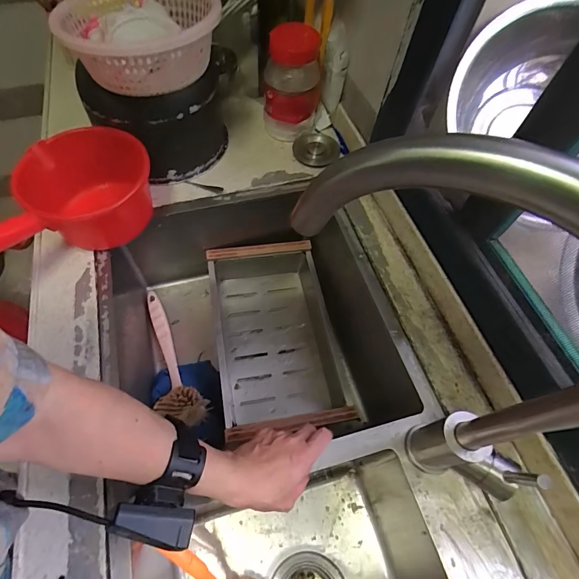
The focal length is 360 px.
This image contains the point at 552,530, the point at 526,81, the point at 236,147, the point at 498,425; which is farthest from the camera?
the point at 236,147

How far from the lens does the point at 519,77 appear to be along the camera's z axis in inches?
21.04

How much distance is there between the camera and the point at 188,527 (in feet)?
1.038

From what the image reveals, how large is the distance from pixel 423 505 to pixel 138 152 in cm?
56.3

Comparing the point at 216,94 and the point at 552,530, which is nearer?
the point at 552,530

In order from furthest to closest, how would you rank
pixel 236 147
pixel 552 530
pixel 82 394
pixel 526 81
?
pixel 236 147 > pixel 526 81 > pixel 552 530 > pixel 82 394

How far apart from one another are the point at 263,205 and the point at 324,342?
0.910 ft

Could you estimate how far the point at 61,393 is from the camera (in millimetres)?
245

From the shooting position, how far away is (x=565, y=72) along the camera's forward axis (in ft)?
1.084

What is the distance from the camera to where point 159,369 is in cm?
63.1

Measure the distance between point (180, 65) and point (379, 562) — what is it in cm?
71.4

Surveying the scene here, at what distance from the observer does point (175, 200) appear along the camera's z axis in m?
0.590

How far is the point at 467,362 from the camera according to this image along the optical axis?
0.484 metres

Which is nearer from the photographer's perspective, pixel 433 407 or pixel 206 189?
pixel 433 407

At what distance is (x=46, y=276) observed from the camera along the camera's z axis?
0.506 m

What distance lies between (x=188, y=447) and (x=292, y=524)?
30.7 centimetres

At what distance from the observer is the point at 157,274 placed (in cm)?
68.6

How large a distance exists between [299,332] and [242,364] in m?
0.127

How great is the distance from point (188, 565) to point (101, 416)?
0.281 m

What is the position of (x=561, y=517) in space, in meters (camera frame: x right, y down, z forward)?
(0.277, 0.234, 0.395)

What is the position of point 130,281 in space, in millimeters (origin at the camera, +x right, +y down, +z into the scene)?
(-291, -15, 645)

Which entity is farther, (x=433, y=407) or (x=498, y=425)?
(x=433, y=407)

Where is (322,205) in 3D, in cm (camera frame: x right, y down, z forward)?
(1.9, -5.1, 21.9)
